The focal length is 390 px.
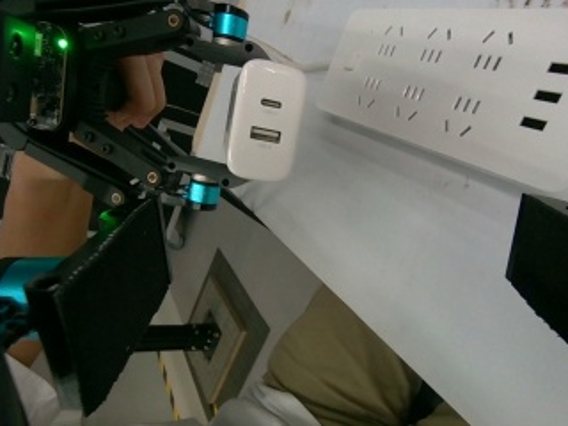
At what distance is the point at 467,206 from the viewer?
0.235 m

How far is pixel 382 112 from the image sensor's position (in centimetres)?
26.9

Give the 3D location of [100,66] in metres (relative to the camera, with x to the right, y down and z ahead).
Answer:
(-0.089, -0.071, 0.190)

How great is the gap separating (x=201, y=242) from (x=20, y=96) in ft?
6.856

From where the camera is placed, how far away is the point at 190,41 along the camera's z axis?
17.3 cm

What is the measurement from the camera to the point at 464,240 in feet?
0.762

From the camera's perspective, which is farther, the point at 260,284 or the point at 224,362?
the point at 224,362

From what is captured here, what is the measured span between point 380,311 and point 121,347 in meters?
0.226

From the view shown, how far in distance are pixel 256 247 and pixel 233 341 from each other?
43.4 centimetres

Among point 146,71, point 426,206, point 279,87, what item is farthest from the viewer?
point 426,206

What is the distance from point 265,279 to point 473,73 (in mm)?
1475

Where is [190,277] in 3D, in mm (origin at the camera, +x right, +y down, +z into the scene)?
(-533, 372, 2240)

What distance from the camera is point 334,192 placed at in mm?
336

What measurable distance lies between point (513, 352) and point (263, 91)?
0.184m

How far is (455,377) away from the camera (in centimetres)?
22.1

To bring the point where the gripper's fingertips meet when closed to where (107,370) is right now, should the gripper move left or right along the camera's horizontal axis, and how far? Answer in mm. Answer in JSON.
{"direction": "left", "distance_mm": 46}

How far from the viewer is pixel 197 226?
2.306m

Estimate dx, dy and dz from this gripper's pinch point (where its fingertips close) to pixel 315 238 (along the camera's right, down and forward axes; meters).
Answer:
(0.015, 0.017, 0.234)

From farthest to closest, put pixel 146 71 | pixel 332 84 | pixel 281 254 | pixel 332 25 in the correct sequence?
1. pixel 281 254
2. pixel 332 25
3. pixel 332 84
4. pixel 146 71

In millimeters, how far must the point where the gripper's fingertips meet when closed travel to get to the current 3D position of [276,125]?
62

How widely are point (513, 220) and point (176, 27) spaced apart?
200 millimetres

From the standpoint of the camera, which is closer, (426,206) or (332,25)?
(426,206)

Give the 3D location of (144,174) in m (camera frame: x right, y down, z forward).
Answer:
(-0.065, -0.018, 0.182)

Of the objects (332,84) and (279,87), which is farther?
(332,84)

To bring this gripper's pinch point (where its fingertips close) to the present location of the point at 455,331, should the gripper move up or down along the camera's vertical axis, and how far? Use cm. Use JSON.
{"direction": "down", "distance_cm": 6.4}

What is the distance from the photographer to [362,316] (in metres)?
0.285

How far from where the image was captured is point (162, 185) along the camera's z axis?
186mm
